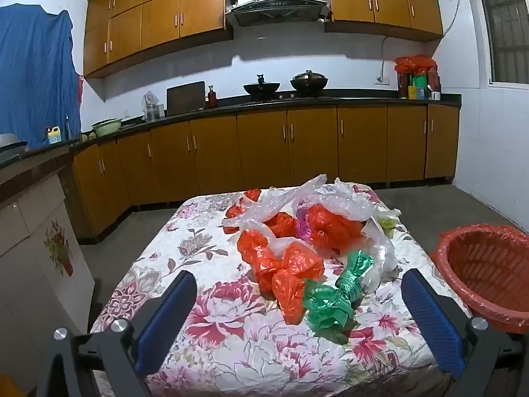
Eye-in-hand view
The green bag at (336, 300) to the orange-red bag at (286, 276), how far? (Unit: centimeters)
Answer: Looks like 7.5 centimeters.
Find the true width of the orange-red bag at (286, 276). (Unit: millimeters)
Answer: The orange-red bag at (286, 276): about 36 millimeters.
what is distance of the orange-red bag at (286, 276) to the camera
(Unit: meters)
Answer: That's 0.316 meters.
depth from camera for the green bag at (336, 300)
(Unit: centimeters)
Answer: 27.8 centimeters from the camera.
